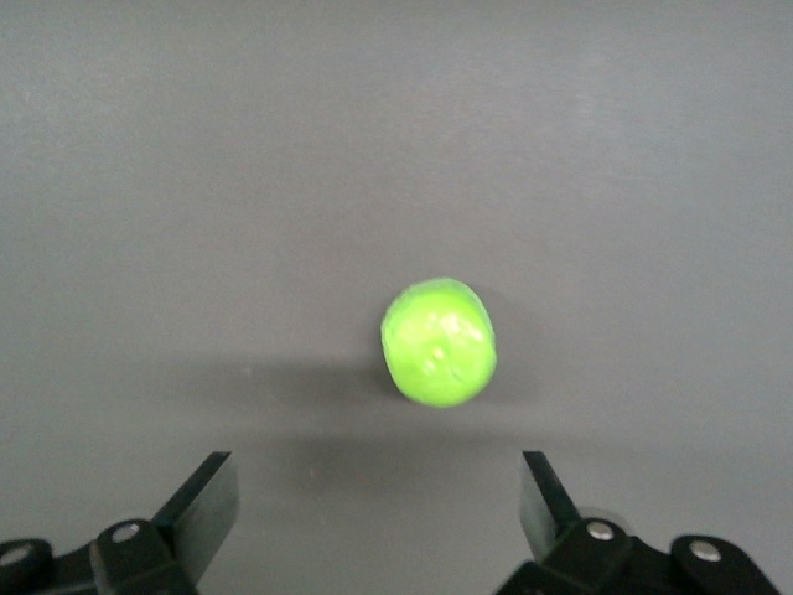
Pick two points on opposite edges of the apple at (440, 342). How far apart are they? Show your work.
True span ≈ 6.1 cm
Edges: (384, 358), (492, 329)
Apparent span = √((492 − 384)² + (358 − 329)²) = 112 px
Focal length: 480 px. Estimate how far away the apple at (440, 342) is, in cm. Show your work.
Distance = focal length × true span / apparent span = 480 × 6.1 / 112 = 26.1 cm
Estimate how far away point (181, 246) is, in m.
0.330
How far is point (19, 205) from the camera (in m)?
0.334
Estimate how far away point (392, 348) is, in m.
0.263
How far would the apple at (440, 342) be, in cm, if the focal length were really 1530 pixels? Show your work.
Distance = focal length × true span / apparent span = 1530 × 6.1 / 112 = 83.3 cm
